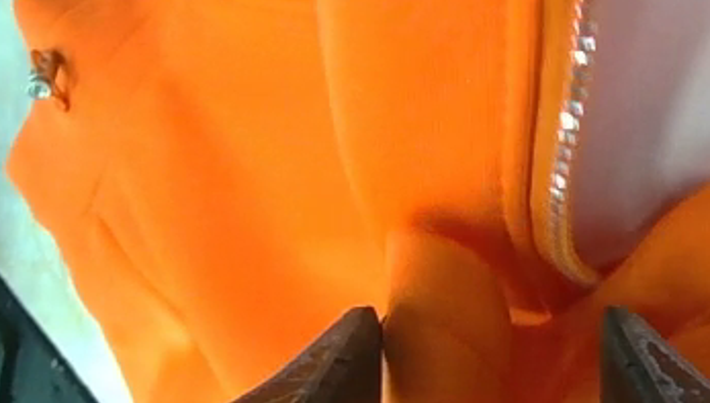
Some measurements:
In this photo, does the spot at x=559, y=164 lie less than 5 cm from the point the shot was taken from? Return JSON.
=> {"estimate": false}
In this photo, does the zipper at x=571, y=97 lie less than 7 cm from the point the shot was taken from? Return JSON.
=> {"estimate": false}
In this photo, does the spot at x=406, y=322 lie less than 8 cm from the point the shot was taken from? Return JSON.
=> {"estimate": false}
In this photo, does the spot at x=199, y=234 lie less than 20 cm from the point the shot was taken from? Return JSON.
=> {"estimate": false}
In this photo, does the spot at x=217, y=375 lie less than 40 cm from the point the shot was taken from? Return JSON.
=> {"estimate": true}
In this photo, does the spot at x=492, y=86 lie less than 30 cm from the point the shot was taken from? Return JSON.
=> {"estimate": true}
